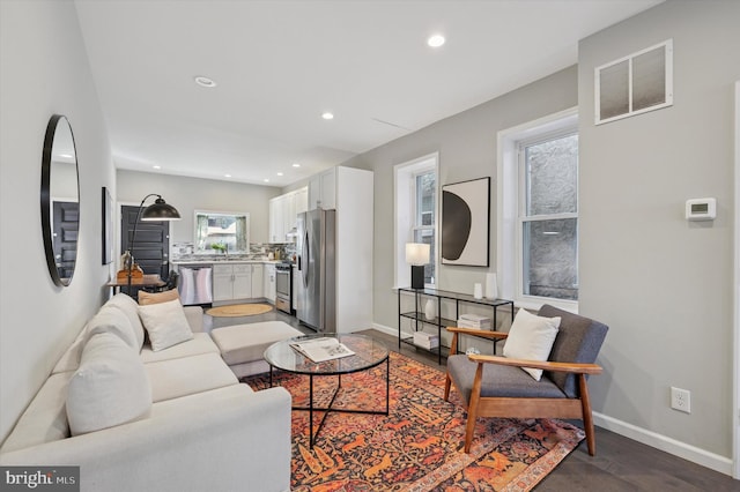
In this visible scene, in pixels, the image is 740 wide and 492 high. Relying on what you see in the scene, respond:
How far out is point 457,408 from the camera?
253cm

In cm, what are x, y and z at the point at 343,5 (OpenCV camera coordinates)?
(-16, -150, 206)

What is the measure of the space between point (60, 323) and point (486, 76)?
350 cm

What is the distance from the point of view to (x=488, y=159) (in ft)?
11.2

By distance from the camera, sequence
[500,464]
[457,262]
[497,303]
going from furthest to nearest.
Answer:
[457,262]
[497,303]
[500,464]

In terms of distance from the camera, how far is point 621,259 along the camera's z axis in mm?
2236

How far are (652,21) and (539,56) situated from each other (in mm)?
690

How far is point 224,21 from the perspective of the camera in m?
2.20

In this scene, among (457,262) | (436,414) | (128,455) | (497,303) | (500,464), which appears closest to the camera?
(128,455)

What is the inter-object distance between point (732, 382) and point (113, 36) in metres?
4.47

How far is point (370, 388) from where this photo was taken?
2883 millimetres

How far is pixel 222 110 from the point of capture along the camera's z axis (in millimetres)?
3656

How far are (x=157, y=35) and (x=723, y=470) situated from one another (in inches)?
175

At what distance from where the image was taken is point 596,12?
2137 mm

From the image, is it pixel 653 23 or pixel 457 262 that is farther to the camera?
pixel 457 262

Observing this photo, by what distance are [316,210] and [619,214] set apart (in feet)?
11.9

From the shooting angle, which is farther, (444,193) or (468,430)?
(444,193)

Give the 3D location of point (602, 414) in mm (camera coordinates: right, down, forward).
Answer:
(1635, 1181, 2314)

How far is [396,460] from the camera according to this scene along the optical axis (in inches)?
76.5

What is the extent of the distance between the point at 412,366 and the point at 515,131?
2.55 meters

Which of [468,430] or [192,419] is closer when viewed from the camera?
[192,419]

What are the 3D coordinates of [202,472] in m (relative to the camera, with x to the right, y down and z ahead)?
(-0.64, 0.87, 1.26)

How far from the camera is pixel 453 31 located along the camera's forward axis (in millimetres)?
2316
